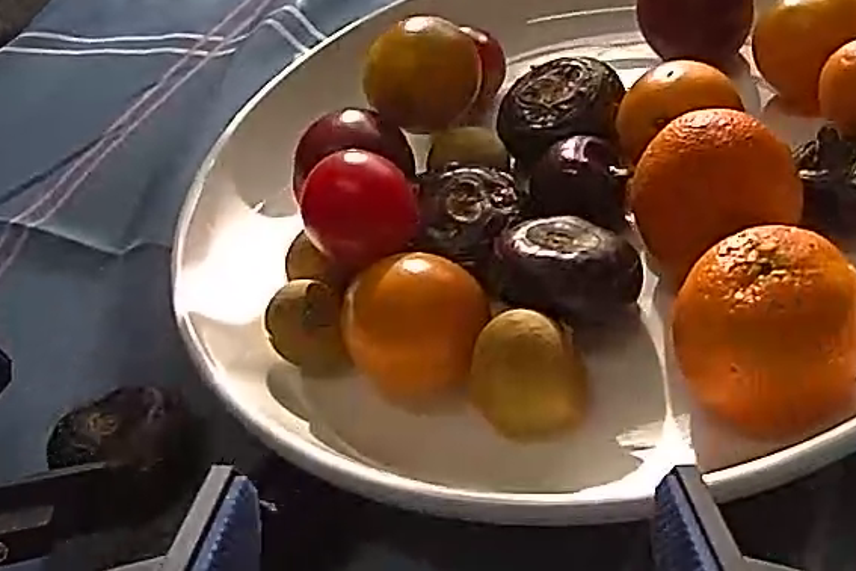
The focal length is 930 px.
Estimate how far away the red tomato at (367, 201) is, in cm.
24.3
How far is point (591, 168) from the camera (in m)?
0.259
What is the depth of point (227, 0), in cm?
49.2
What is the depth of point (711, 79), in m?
0.257
